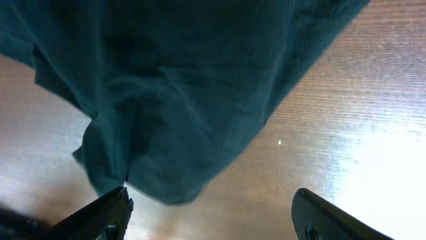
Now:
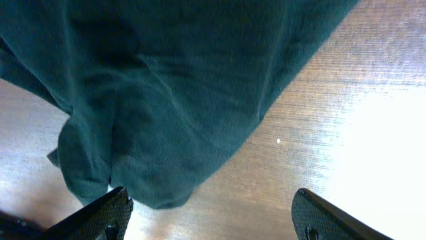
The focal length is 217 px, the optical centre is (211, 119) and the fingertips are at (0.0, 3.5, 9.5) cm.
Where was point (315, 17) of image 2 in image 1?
[309, 39]
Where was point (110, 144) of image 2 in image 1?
[129, 145]
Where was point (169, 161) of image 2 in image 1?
[181, 161]
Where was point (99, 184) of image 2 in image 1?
[117, 180]
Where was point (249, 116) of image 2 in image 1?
[254, 120]
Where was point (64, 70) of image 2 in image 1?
[92, 78]
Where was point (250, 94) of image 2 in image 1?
[256, 101]
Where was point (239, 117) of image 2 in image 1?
[246, 121]
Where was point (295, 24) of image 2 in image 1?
[293, 44]
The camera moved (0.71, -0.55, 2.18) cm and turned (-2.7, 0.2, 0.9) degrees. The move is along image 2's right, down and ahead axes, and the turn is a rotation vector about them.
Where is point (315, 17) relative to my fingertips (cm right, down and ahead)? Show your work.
In image 1: (309, 39)
Lens distortion: small
Without the rotation = (309, 39) rotated by (2.7, -0.2, -0.9) degrees = (309, 26)
Shift in y = 26 − 17 = 9 px, too small to triangulate
Estimated depth ≈ 11.4 cm
Right of the camera = (x − centre x) × depth / focal length = (315 − 211) × 11.4 / 217 = 5.5 cm
Down from the camera = (y − centre y) × depth / focal length = (17 − 119) × 11.4 / 217 = -5.4 cm
From the fingertips = (right, down, depth) − fingertips = (5.5, -5.4, 11.4) − (0.0, 3.5, 9.5) = (5.5, -8.9, 1.9) cm
If I closed now, would that point be between the fingertips? no
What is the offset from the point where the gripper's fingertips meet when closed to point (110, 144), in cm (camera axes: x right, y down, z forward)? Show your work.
In image 1: (129, 145)
Lens distortion: small
Without the rotation = (129, 145) rotated by (2.7, -0.2, -0.9) degrees = (129, 136)
Shift in x = 129 − 110 = 19 px
Pixels from centre = 129 − 211 = -82 px
Depth = (focal length × move right − pixels from centre × move ahead) / shift = (217 × 0.71 − (-82) × 2.18) / 19 = (154.07 − (-178.76)) / 19 = 332.83 / 19 = 17.5 cm
Right of the camera = (x − centre x) × depth / focal length = (110 − 211) × 17.5 / 217 = -8.1 cm
Down from the camera = (y − centre y) × depth / focal length = (144 − 119) × 17.5 / 217 = 2.0 cm
From the fingertips = (right, down, depth) − fingertips = (-8.1, 2.0, 17.5) − (0.0, 3.5, 9.5) = (-8.1, -1.5, 8.0) cm
If I closed now, would that point be between the fingertips? no
